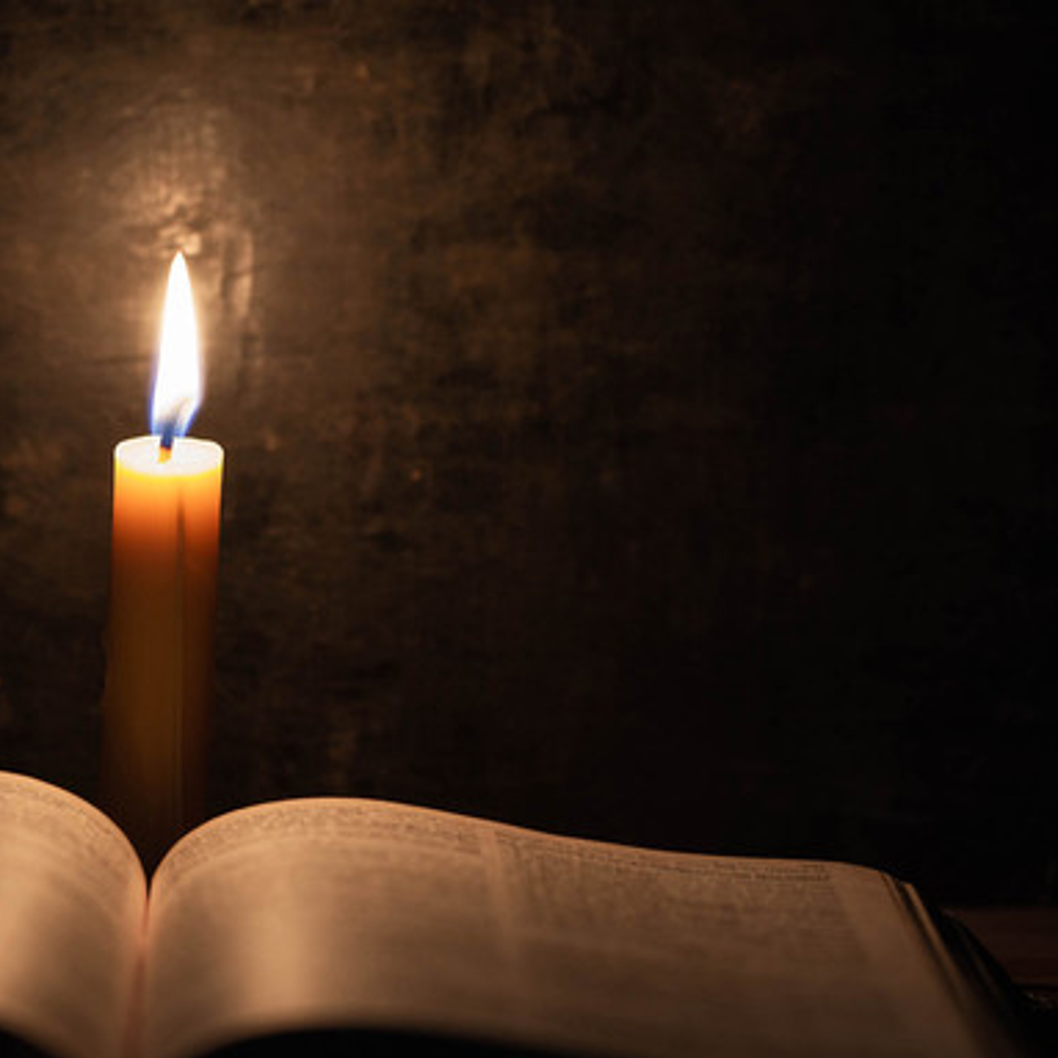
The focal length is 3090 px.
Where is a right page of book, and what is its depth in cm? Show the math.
Position in the image: (556, 957)
Edge pixels: (150, 915), (970, 1006)
Apparent size = sqrt((970 - 150)^2 + (1006 - 915)^2) = 825 px
True size ≈ 12.6 cm
Distance from the camera = focal length * true size / apparent size = 3090 * 12.6 / 825 = 47.2 cm
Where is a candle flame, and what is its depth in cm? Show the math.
Position in the image: (178, 360)
Edge pixels: (169, 446), (180, 252)
Apparent size = sqrt((180 - 169)^2 + (446 - 252)^2) = 194 px
True size ≈ 3.3 cm
Distance from the camera = focal length * true size / apparent size = 3090 * 3.3 / 194 = 52.6 cm
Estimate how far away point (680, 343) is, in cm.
59.4
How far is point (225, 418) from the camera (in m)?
0.603
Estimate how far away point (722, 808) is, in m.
0.627
